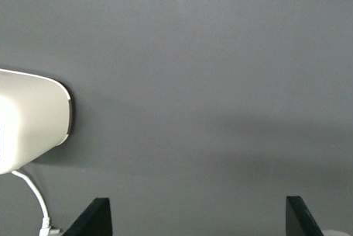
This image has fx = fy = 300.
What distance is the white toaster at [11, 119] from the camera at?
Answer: Around 423 mm
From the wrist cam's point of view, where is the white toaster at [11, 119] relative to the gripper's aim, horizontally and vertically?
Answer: 285 mm to the left; 16 mm up
